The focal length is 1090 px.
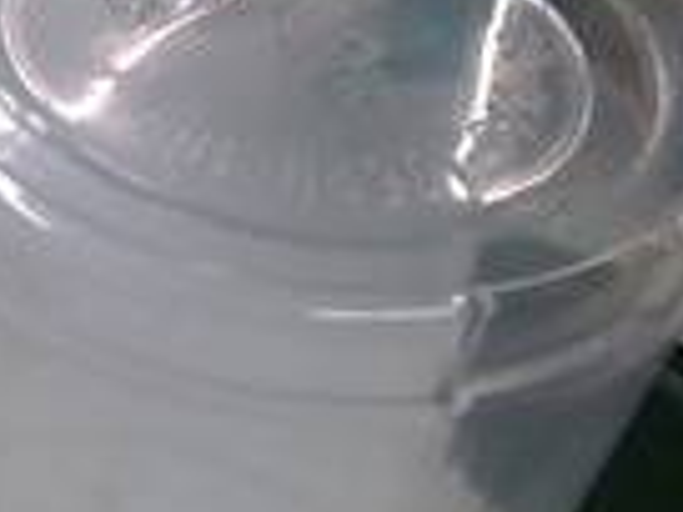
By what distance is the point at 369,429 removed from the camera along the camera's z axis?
0.07 metres

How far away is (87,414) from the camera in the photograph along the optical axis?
0.07 m

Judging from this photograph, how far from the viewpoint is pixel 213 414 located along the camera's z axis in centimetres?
7.0

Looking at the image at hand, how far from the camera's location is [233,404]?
70mm

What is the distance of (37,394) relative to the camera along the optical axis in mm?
71

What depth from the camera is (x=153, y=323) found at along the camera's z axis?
0.07m

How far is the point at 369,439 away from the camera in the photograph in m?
0.07

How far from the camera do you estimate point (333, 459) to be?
74mm

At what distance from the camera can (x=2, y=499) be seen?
0.08m
